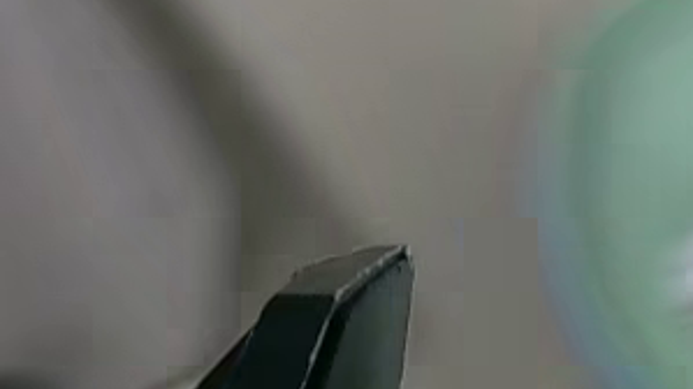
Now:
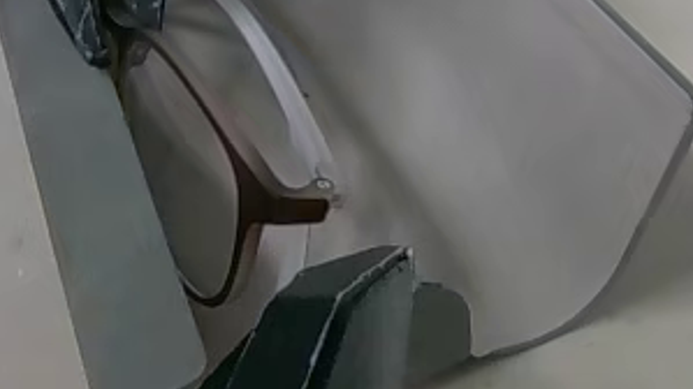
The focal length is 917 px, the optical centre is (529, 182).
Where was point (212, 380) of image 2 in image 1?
on the gripper
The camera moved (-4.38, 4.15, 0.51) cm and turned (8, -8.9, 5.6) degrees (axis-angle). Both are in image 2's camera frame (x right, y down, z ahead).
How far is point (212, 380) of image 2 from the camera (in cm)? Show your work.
Same point in image 1: it moves with the camera, so can't triangulate
Depth ≈ 7.1 cm
